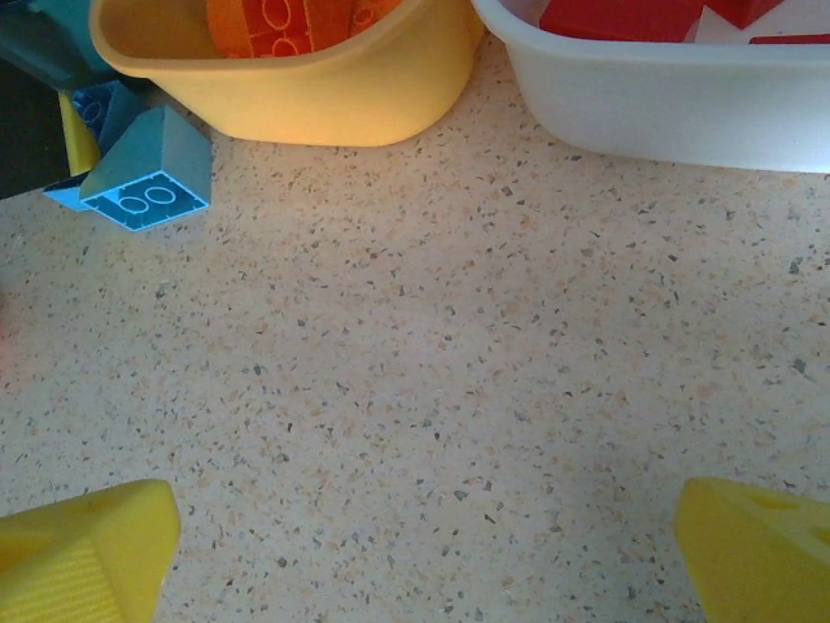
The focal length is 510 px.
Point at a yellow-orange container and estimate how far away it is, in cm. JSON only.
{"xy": [367, 91], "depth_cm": 17.6}
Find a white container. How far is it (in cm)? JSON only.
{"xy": [730, 103], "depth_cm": 13.0}
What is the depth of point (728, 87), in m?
0.124
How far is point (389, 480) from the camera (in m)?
0.179
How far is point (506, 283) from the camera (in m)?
0.186
